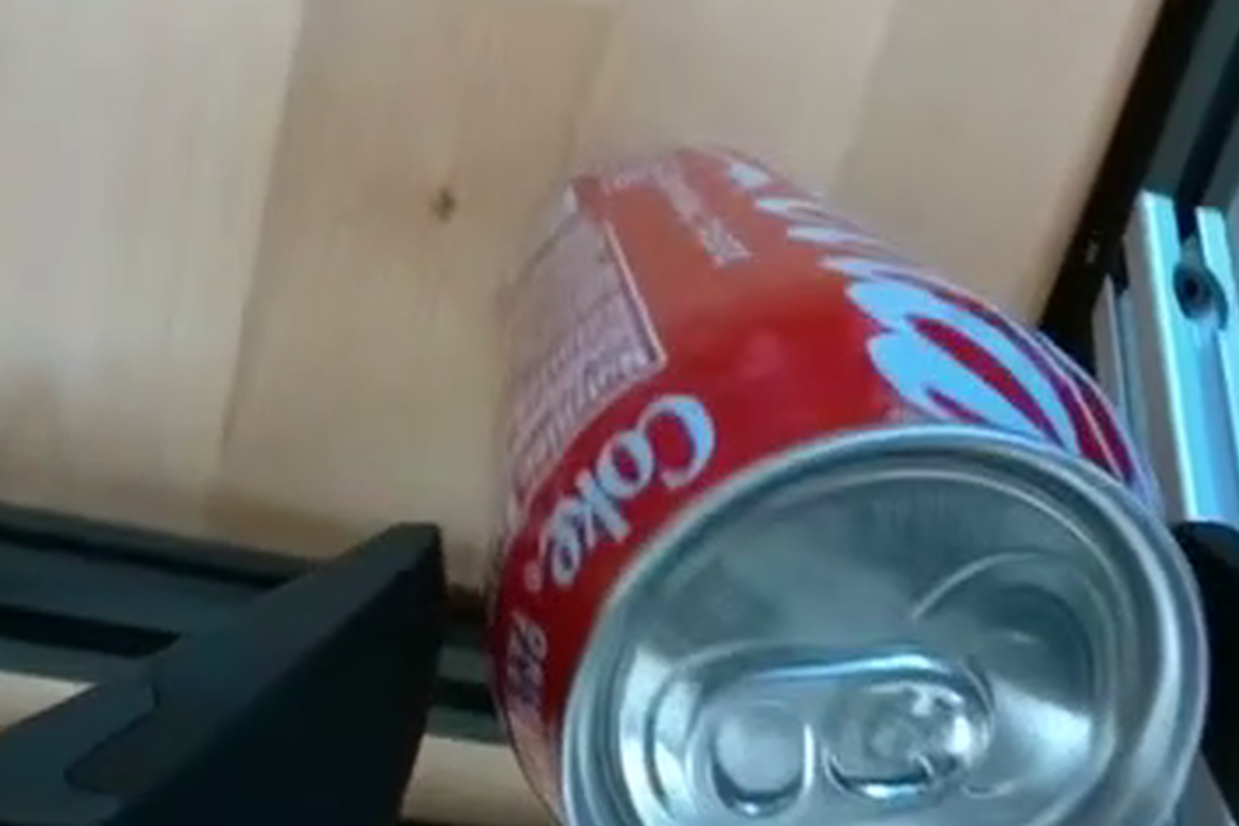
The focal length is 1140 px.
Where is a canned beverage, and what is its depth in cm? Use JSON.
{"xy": [852, 628], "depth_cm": 8.7}
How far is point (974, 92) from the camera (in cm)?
20.3
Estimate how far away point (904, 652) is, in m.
0.088
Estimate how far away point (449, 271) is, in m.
0.198
